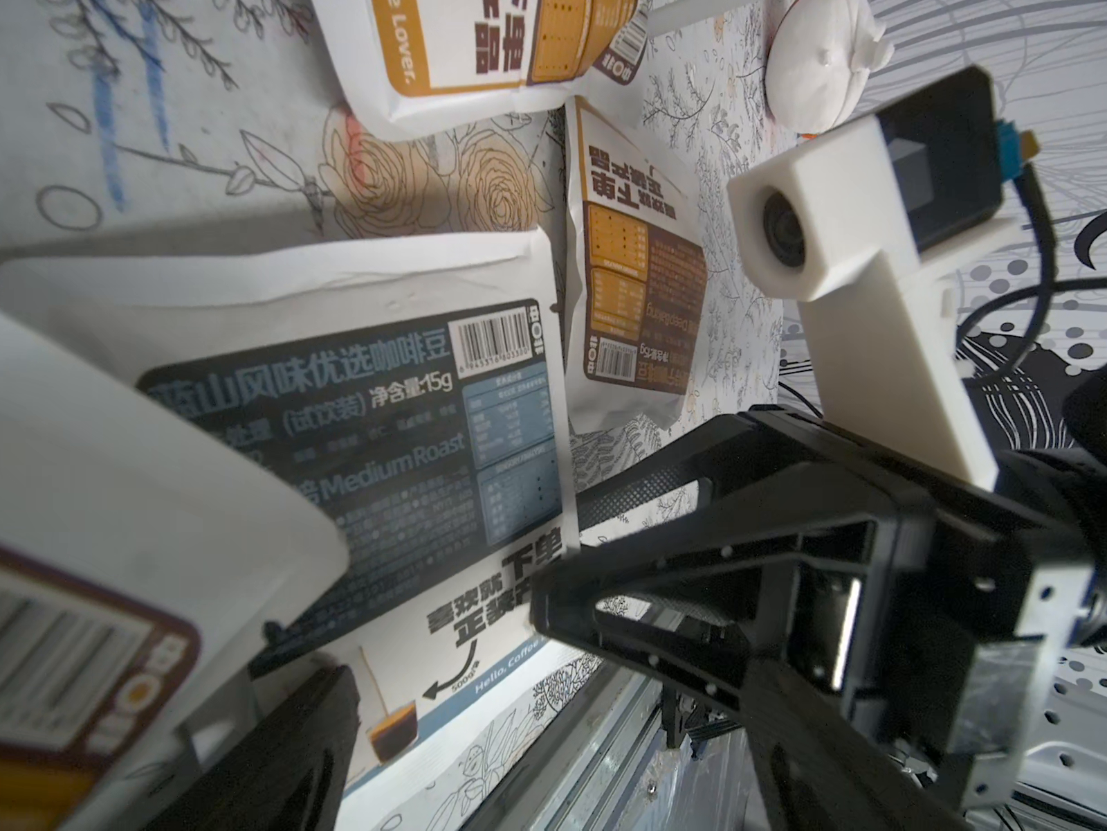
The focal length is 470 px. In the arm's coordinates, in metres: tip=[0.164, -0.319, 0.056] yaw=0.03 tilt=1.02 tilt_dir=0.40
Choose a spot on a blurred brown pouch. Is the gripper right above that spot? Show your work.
Blurred brown pouch: at (14, 611)
Spot straight below the gripper: (441, 634)
Error right in the picture ≈ -0.066 m
Error up in the picture ≈ 0.043 m
Picture right, in the arm's axes = (cos(yaw), sin(yaw)) = (cos(0.03), sin(0.03)) = (1.000, 0.030)
Picture up, in the arm's axes = (-sin(yaw), cos(yaw)) = (-0.030, 1.000)
Move = error right × picture right + error up × picture up = -0.066 × (1.000, 0.030) + 0.043 × (-0.030, 1.000) = (-0.067, 0.041) m
Goal = tip + move = (0.164, -0.319) + (-0.067, 0.041) = (0.097, -0.278) m
Distance to move = √((-0.067)² + 0.041²) = 0.079 m
Lined up (within 0.02 m)? 0.079 ≥ 0.02, so no
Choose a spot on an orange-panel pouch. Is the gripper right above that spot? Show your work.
Orange-panel pouch: at (497, 42)
Spot straight below the gripper: (441, 634)
Error right in the picture ≈ 0.019 m
Error up in the picture ≈ 0.125 m
Picture right, in the arm's axes = (cos(yaw), sin(yaw)) = (cos(0.03), sin(0.03)) = (1.000, 0.030)
Picture up, in the arm's axes = (-sin(yaw), cos(yaw)) = (-0.030, 1.000)
Move = error right × picture right + error up × picture up = 0.019 × (1.000, 0.030) + 0.125 × (-0.030, 1.000) = (0.015, 0.126) m
Goal = tip + move = (0.164, -0.319) + (0.015, 0.126) = (0.179, -0.193) m
Distance to move = √(0.015² + 0.126²) = 0.127 m
Lined up (within 0.02 m)? 0.127 ≥ 0.02, so no
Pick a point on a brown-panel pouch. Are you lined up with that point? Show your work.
Brown-panel pouch: at (645, 289)
Spot straight below the gripper: (441, 634)
Error right in the picture ≈ 0.090 m
Error up in the picture ≈ 0.081 m
Picture right, in the arm's axes = (cos(yaw), sin(yaw)) = (cos(0.03), sin(0.03)) = (1.000, 0.030)
Picture up, in the arm's axes = (-sin(yaw), cos(yaw)) = (-0.030, 1.000)
Move = error right × picture right + error up × picture up = 0.090 × (1.000, 0.030) + 0.081 × (-0.030, 1.000) = (0.088, 0.084) m
Goal = tip + move = (0.164, -0.319) + (0.088, 0.084) = (0.252, -0.235) m
Distance to move = √(0.088² + 0.084²) = 0.122 m
Lined up (within 0.02 m)? 0.122 ≥ 0.02, so no
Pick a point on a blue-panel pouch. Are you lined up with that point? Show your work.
Blue-panel pouch: at (373, 447)
Spot straight below the gripper: (441, 634)
Error right in the picture ≈ -0.015 m
Error up in the picture ≈ 0.045 m
Picture right, in the arm's axes = (cos(yaw), sin(yaw)) = (cos(0.03), sin(0.03)) = (1.000, 0.030)
Picture up, in the arm's axes = (-sin(yaw), cos(yaw)) = (-0.030, 1.000)
Move = error right × picture right + error up × picture up = -0.015 × (1.000, 0.030) + 0.045 × (-0.030, 1.000) = (-0.016, 0.045) m
Goal = tip + move = (0.164, -0.319) + (-0.016, 0.045) = (0.148, -0.274) m
Distance to move = √((-0.016)² + 0.045²) = 0.048 m
Lined up (within 0.02 m)? 0.048 ≥ 0.02, so no
